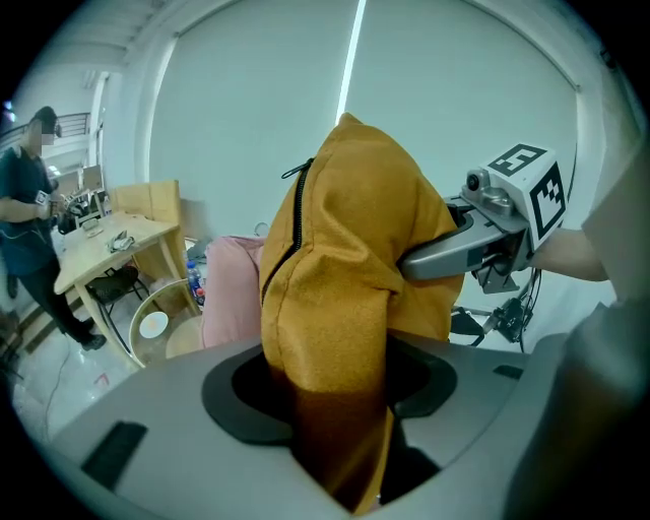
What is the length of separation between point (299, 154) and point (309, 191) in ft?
2.528

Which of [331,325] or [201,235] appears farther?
[201,235]

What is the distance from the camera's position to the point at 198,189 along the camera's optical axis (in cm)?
82.6

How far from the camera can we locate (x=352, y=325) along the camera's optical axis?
81 millimetres

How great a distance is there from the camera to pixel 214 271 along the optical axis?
0.324 m

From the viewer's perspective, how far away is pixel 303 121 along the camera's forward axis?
0.606 meters

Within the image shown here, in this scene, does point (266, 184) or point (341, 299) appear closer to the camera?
point (341, 299)

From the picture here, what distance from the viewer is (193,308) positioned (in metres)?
0.818

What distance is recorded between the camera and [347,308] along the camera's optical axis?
8.5 cm

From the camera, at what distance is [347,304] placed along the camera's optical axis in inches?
3.38

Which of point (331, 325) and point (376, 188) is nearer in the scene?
point (331, 325)

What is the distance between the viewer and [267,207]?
2.765 feet

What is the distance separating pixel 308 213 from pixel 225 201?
41.22 inches

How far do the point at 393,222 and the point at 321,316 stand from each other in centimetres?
8.3

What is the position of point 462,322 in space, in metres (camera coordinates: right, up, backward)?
(0.899, -0.432, -0.777)

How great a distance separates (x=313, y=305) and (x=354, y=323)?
2.6 centimetres

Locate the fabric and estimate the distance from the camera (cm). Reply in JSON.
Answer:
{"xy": [340, 305], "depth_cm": 8.5}

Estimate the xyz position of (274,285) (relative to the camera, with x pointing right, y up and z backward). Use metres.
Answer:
(-0.029, -0.016, -0.082)
